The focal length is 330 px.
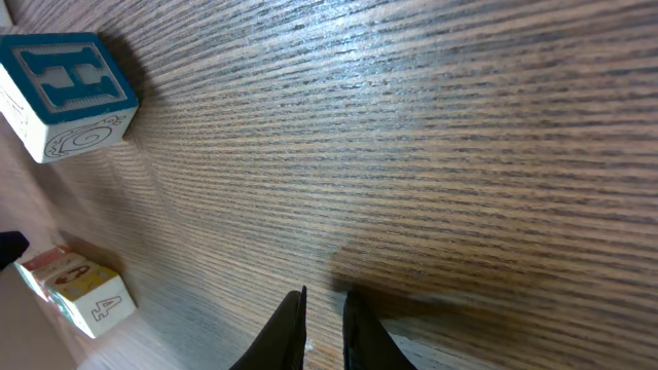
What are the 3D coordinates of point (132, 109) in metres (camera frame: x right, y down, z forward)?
(-0.068, -0.026, 0.116)

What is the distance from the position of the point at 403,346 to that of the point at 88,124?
0.120m

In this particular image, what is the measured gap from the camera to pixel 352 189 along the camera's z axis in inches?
3.15

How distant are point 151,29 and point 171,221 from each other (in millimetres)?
77

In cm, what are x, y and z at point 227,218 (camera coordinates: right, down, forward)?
(-3.4, 1.2, 11.6)

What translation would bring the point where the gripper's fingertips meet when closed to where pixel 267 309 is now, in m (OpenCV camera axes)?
(-0.022, 0.013, 0.031)

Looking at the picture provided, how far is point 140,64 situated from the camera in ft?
0.352

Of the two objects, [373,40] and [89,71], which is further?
[89,71]

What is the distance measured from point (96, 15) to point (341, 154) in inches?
3.93

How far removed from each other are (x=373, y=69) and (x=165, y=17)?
6.5 centimetres

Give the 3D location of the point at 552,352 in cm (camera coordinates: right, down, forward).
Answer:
(4.7, 3.5, 6.8)

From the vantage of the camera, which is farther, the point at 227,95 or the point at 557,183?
the point at 227,95

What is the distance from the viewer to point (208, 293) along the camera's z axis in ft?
0.495

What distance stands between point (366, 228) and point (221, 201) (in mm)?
55

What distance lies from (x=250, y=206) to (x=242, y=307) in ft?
0.183

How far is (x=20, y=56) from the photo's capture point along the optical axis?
9.8 centimetres

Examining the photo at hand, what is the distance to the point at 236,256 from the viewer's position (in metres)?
0.123

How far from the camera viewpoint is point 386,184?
0.242 ft

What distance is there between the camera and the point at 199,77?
0.308 feet

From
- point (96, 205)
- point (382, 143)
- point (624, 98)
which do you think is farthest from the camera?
point (96, 205)

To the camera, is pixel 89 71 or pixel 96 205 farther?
pixel 96 205

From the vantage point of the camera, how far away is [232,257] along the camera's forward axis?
12.5cm

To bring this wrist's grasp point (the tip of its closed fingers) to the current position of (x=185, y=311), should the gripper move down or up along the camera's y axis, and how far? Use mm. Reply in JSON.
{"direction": "down", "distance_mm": 33}

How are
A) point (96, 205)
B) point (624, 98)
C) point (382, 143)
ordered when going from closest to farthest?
1. point (624, 98)
2. point (382, 143)
3. point (96, 205)

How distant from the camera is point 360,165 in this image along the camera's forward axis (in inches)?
2.99

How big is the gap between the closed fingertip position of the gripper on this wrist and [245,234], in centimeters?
3.7

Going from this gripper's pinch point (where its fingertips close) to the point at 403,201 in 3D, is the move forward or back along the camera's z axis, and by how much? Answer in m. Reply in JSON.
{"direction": "back", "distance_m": 0.021}
